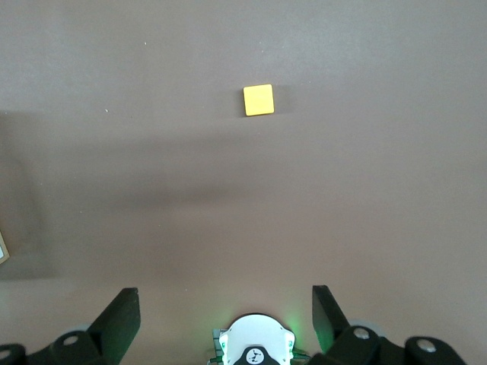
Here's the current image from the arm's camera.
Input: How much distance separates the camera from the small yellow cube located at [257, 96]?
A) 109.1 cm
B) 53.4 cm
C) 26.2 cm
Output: B
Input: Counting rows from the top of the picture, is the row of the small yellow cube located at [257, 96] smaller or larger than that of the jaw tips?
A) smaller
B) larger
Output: A
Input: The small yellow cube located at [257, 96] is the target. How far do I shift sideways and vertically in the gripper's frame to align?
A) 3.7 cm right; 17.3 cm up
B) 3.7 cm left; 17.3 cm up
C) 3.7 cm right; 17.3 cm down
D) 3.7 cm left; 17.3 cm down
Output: A
